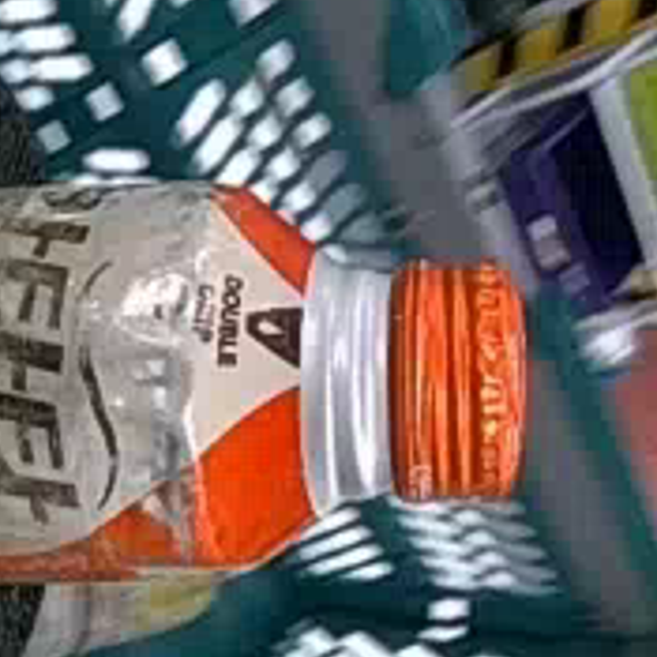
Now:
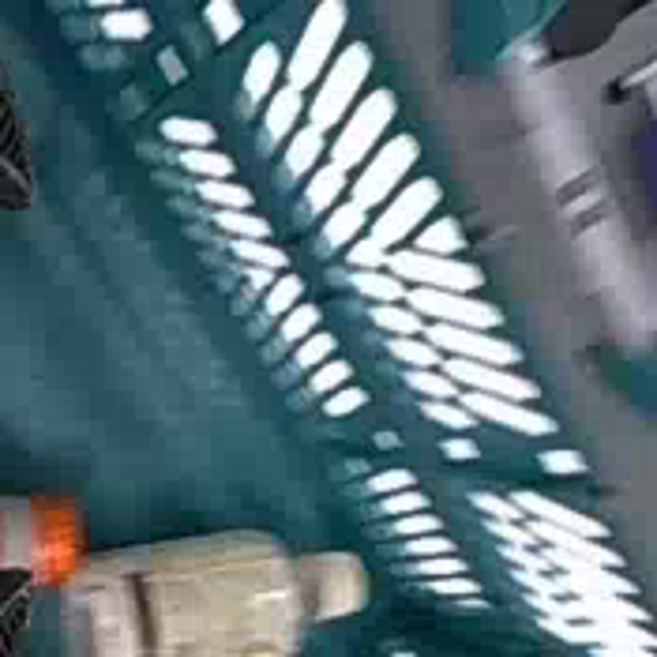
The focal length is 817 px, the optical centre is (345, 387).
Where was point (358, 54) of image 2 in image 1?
[301, 86]
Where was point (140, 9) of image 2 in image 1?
[80, 53]
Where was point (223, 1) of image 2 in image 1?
[167, 48]
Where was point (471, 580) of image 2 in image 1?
[373, 544]
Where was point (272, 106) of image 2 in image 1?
[212, 133]
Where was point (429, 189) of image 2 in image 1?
[352, 194]
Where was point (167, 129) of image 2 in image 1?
[93, 159]
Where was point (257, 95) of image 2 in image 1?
[197, 124]
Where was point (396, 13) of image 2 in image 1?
[338, 54]
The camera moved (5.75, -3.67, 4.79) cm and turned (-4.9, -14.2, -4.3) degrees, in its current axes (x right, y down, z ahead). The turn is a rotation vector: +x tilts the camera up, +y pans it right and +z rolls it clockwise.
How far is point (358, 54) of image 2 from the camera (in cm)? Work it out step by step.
In image 1: (301, 86)
Lens distortion: small
With the camera's turn undone = (301, 86) rotated by (4.9, 14.2, 4.3) degrees = (535, 1)
Parallax in x = 535 − 358 = 177 px
Pixels from centre = 535 − 345 = 190 px
Depth = (focal length × move right − pixels from centre × move ahead) / parallax = (817 × 5.75 − 190 × 4.79) / 177 = (4697.75 − 910.1) / 177 = 3787.65 / 177 = 21.4 cm
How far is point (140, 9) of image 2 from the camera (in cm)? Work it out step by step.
In image 1: (80, 53)
Lens distortion: small
With the camera's turn undone = (80, 53) rotated by (4.9, 14.2, 4.3) degrees = (313, -26)
Parallax in x = 313 − 140 = 173 px
Pixels from centre = 313 − 345 = -32 px
Depth = (focal length × move right − pixels from centre × move ahead) / parallax = (817 × 5.75 − (-32) × 4.79) / 173 = (4697.75 − (-153.28)) / 173 = 4851.03 / 173 = 28.0 cm
